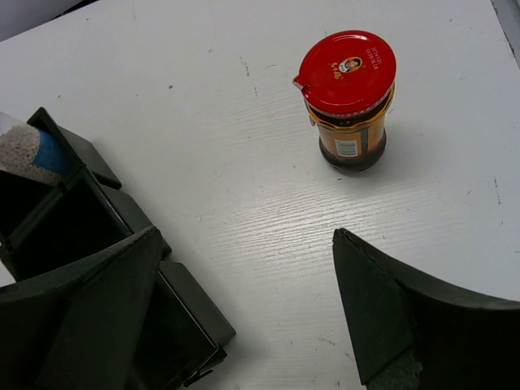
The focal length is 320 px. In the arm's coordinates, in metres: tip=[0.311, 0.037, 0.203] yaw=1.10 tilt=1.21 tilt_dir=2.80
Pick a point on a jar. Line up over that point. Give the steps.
Jar: pixel (345, 79)
Spot straight below the gripper: (312, 269)
Offset right in the image ≈ 0.049 m
Offset up in the image ≈ 0.115 m
Image right, in the arm's axes = (cos(yaw), sin(yaw)) = (cos(1.10), sin(1.10)) = (0.454, 0.891)
Image up, in the arm's axes = (-sin(yaw), cos(yaw)) = (-0.891, 0.454)
Move = offset right · image right + offset up · image up = 0.049 · (0.454, 0.891) + 0.115 · (-0.891, 0.454) = (-0.080, 0.096) m
Target = tip + move = (0.311, 0.037) + (-0.080, 0.096) = (0.231, 0.133) m
Distance to move = √((-0.080)² + 0.096²) = 0.125 m
Lined up before the move (within 0.02 m)? 0.125 ≥ 0.02, so no
